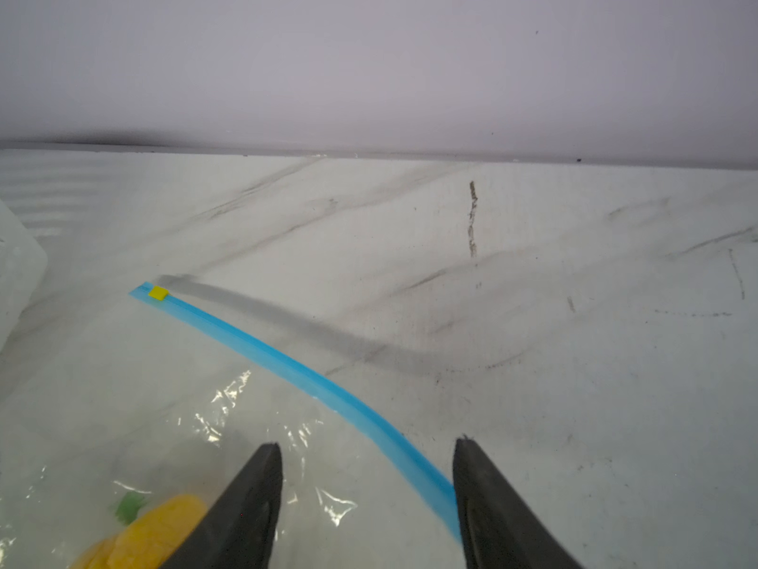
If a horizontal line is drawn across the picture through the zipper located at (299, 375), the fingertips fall below it.
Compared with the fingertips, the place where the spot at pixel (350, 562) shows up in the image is lower.
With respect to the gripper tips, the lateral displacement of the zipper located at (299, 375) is 4.1cm to the left.
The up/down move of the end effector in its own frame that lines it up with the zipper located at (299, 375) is 6.3cm down.
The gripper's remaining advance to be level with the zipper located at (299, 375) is 10.0cm.
